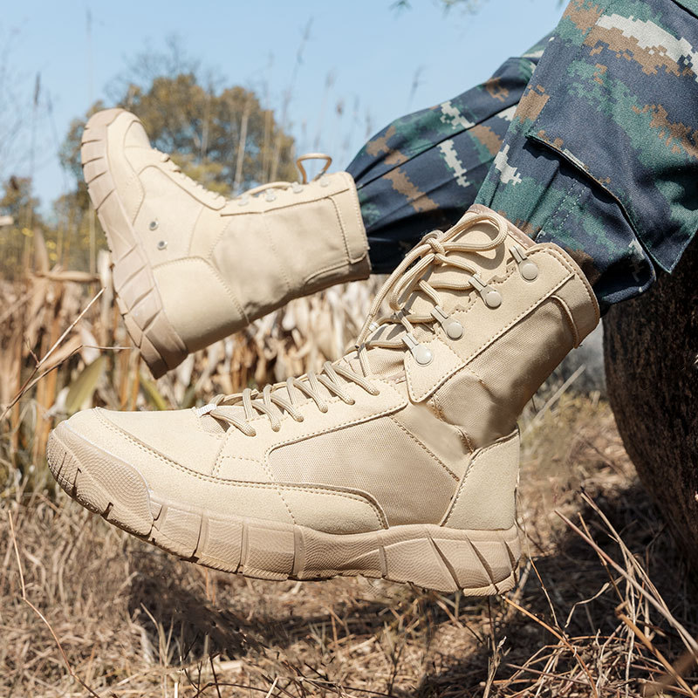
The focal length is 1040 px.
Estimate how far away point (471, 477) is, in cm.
66.6
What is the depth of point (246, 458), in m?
0.654
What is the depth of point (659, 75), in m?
0.609
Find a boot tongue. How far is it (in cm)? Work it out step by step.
Position in the image: (448, 296)
Edge pixels: (359, 371), (509, 235)
Apparent size = √((509 − 359)² + (371 − 235)²) = 202 px
Real size ≈ 12.7 cm
Depth = focal length × real size ÷ apparent size = 1040 × 12.7 ÷ 202 = 65.4 cm
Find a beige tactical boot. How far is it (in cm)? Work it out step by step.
Position in the image: (358, 433)
Edge pixels: (135, 533), (598, 319)
Apparent size = √((598 − 135)² + (533 − 319)²) = 510 px
Real size ≈ 31.9 cm
Depth = focal length × real size ÷ apparent size = 1040 × 31.9 ÷ 510 = 65.1 cm
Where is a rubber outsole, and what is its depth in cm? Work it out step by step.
Position in the image: (281, 540)
Edge pixels: (51, 470), (515, 582)
Apparent size = √((515 − 51)² + (582 − 470)²) = 477 px
Real size ≈ 29.4 cm
Depth = focal length × real size ÷ apparent size = 1040 × 29.4 ÷ 477 = 64.1 cm
